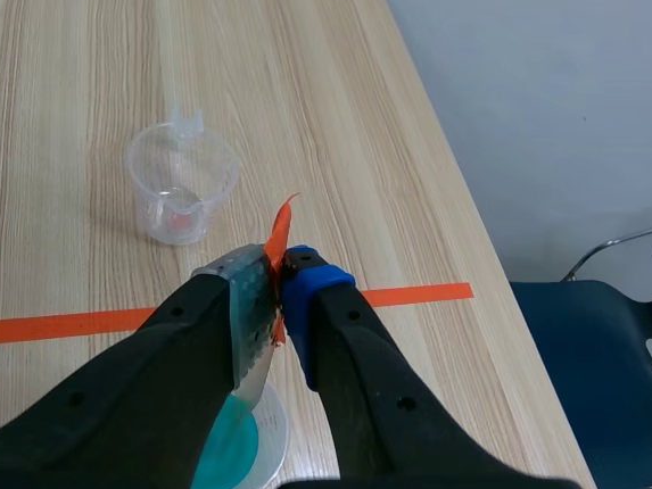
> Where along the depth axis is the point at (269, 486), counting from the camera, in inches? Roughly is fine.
14 in
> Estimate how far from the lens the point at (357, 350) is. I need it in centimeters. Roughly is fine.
8 cm
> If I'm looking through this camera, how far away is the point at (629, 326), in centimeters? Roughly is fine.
105 cm
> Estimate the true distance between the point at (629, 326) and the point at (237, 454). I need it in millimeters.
1059 mm
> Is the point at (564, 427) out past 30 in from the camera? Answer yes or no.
no
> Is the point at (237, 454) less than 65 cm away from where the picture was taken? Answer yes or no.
yes
